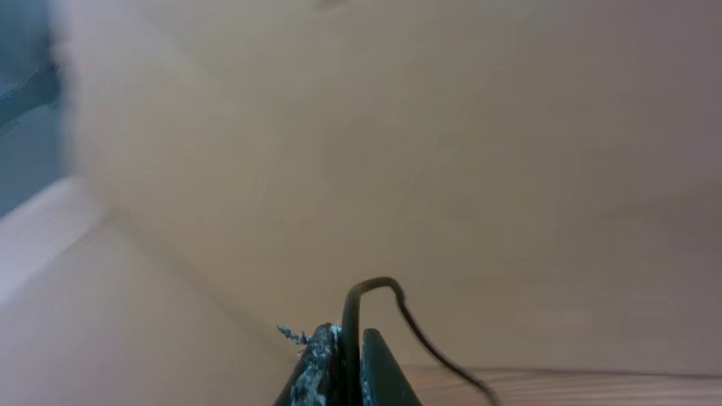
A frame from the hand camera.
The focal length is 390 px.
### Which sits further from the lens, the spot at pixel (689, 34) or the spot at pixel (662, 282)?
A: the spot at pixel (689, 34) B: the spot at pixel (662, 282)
B

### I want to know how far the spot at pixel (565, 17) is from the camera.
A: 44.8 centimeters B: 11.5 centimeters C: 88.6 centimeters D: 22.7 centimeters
D

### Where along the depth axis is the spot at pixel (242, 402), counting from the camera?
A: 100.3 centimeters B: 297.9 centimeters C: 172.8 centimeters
A

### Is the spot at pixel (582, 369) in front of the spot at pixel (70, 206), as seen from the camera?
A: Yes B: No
A

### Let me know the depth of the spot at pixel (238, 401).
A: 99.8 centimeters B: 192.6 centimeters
A

